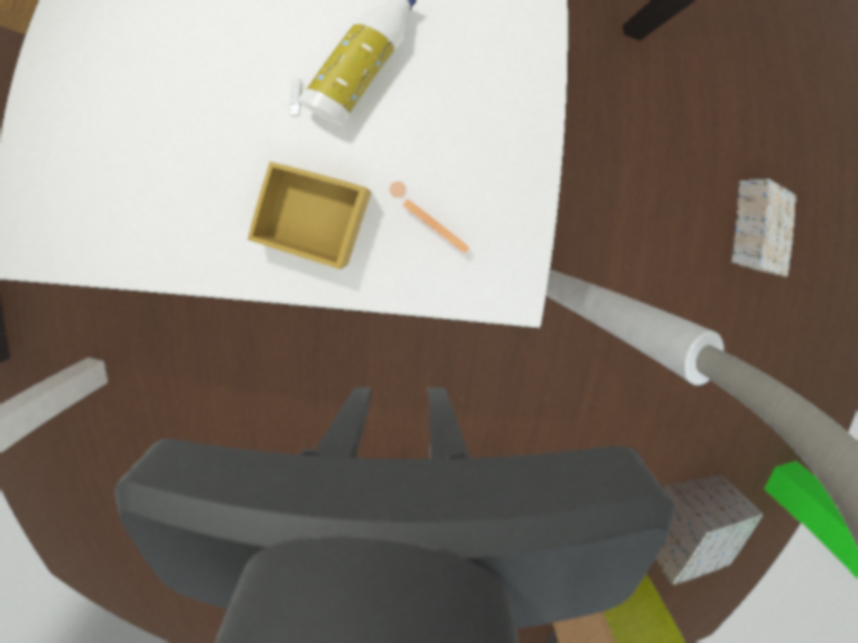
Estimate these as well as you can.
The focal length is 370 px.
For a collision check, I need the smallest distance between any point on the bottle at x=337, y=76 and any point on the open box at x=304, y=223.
6.5 centimetres.
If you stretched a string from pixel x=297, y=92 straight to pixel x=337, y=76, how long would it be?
8.2 centimetres.
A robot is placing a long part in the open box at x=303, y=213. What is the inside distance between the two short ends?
10.8 centimetres.
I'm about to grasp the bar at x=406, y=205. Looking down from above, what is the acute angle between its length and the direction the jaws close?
38°.
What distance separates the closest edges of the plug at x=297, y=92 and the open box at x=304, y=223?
6.9 centimetres.
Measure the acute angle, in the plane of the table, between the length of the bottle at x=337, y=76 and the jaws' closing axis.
59°.
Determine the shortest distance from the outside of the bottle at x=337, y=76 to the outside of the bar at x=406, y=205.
11.8 centimetres.
